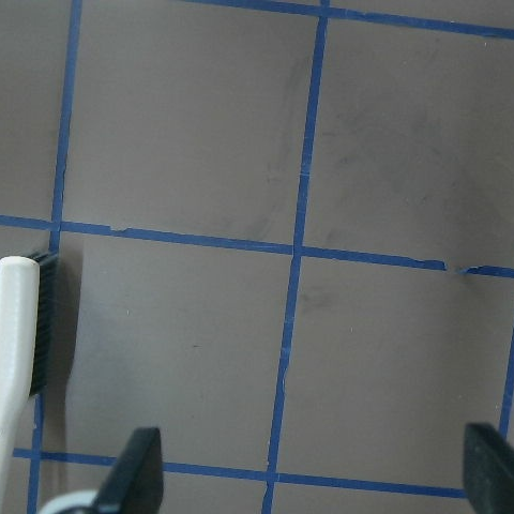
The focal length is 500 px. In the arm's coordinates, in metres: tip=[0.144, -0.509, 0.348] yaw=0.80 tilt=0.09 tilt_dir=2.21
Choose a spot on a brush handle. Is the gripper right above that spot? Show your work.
Brush handle: pixel (15, 316)
Where the gripper would land: (281, 312)
Error right in the image ≈ -0.242 m
Error up in the image ≈ 0.008 m
Image right, in the arm's axes = (cos(yaw), sin(yaw)) = (cos(0.80), sin(0.80)) = (0.697, 0.717)
Image up, in the arm's axes = (-sin(yaw), cos(yaw)) = (-0.717, 0.697)
Move = error right × image right + error up × image up = -0.242 × (0.697, 0.717) + 0.008 × (-0.717, 0.697) = (-0.174, -0.168) m
New position = tip + move = (0.144, -0.509) + (-0.174, -0.168) = (-0.030, -0.677) m
Length of the move = √((-0.174)² + (-0.168)²) = 0.242 m
Lined up (within 0.02 m)? 0.242 ≥ 0.02, so no
